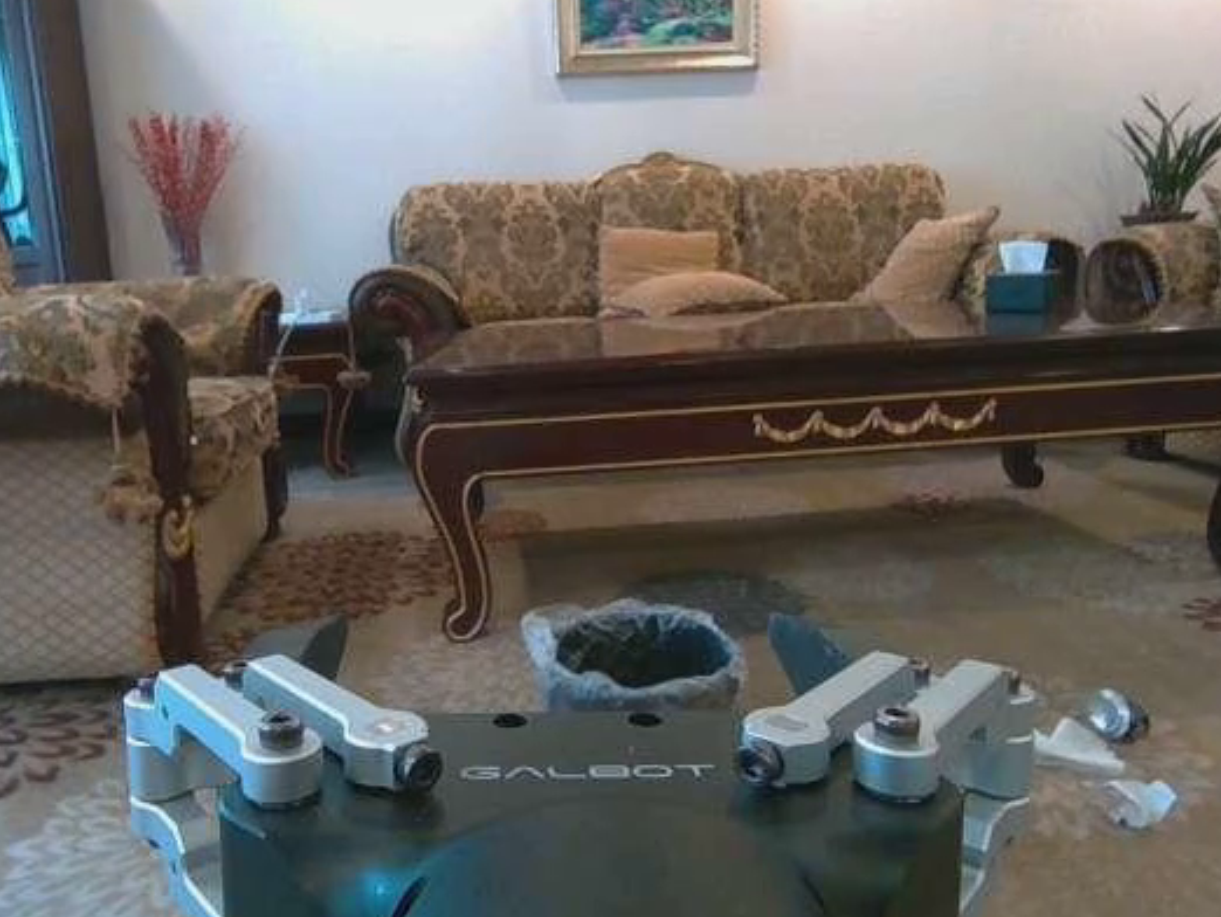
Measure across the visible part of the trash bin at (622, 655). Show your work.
Real size ≈ 23.8 cm
Edge pixels: (529, 655), (740, 655)
Size in the image = 740 − 529 = 211 px
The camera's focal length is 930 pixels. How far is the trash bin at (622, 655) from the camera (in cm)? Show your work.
Distance = focal length × real size / size in the image = 930 × 23.8 / 211 = 104.9 cm
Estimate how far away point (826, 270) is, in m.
3.433
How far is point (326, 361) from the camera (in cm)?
293.0
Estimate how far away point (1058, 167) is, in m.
3.784
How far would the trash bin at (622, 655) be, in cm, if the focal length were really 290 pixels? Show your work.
Distance = focal length × real size / size in the image = 290 × 23.8 / 211 = 32.7 cm
